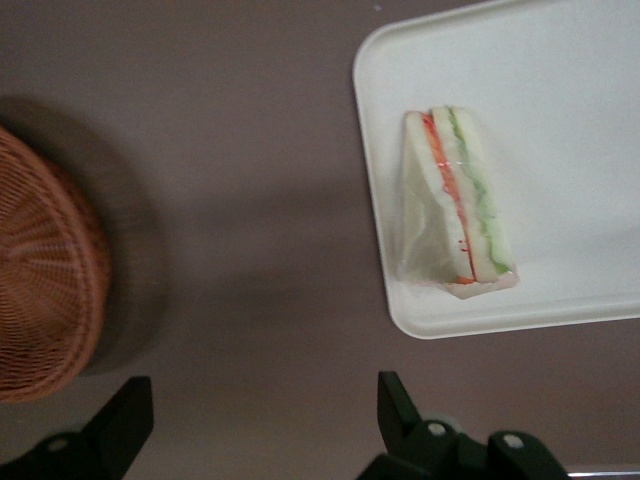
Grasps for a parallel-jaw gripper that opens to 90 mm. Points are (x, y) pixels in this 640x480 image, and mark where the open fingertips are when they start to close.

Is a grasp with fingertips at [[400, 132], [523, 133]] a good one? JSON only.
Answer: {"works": false, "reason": "slips"}

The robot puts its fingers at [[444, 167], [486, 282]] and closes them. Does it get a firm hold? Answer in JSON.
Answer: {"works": false, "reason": "slips"}

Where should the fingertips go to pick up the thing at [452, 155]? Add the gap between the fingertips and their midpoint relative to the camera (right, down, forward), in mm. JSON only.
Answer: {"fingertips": [[401, 227], [533, 227]], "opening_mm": 90, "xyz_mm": [100, -12, 271]}

